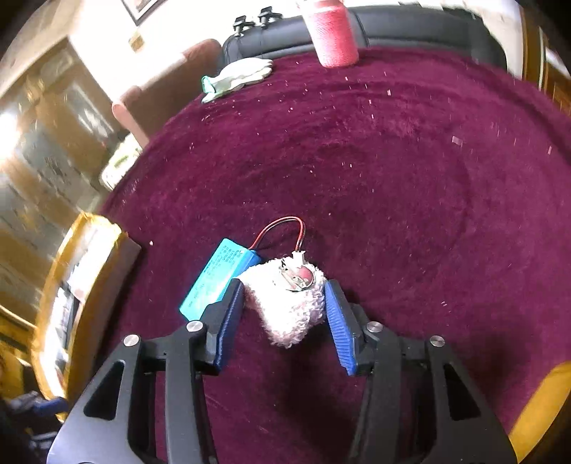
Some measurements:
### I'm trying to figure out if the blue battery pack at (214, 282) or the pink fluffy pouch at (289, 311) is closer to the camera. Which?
the pink fluffy pouch

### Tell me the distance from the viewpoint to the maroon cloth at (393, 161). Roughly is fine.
approximately 6 inches

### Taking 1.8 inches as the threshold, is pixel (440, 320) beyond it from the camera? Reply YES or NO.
YES

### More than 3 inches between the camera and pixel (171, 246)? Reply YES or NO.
YES

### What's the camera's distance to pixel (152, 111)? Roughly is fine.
approximately 40 inches

